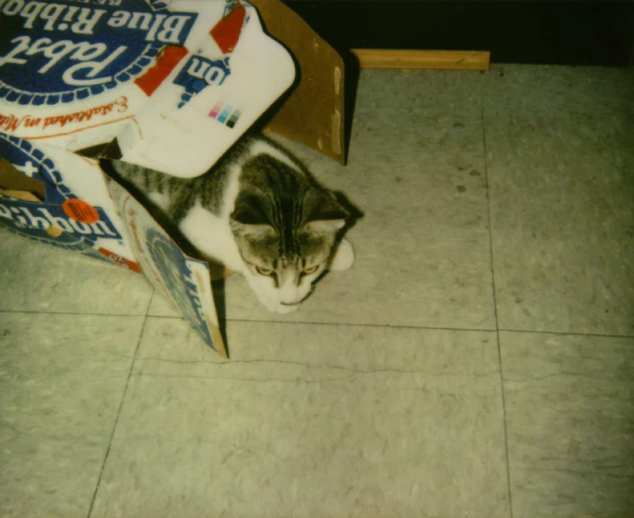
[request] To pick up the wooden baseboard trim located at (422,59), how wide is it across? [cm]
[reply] About 2.0 centimetres.
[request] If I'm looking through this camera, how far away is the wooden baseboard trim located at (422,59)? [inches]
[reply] About 29.7 inches.
